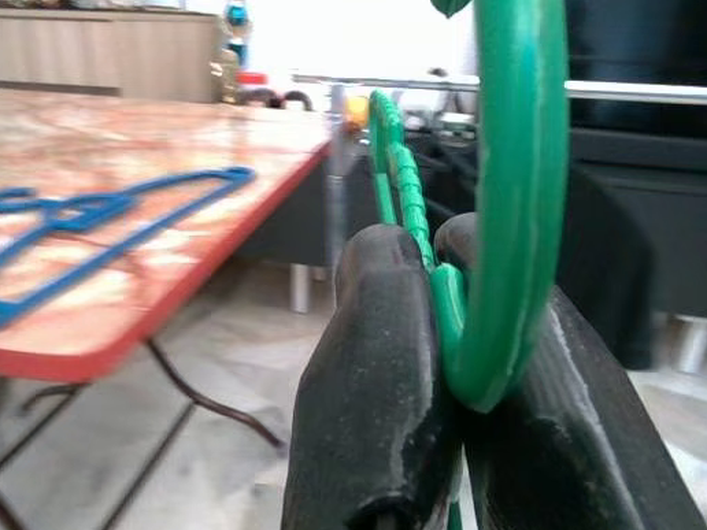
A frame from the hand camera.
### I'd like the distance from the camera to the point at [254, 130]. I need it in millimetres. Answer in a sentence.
The depth of the point at [254, 130] is 846 millimetres.

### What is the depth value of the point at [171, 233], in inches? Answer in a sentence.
Seen from the camera, the point at [171, 233] lies at a depth of 17.3 inches.

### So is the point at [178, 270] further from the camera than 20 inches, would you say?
No.

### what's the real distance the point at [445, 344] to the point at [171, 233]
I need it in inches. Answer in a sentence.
The 3D distance between the point at [445, 344] and the point at [171, 233] comes to 16.1 inches.

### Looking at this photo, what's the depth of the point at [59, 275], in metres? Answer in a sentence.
The point at [59, 275] lies at roughly 0.351 metres from the camera.

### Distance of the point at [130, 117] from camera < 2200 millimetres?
Yes.

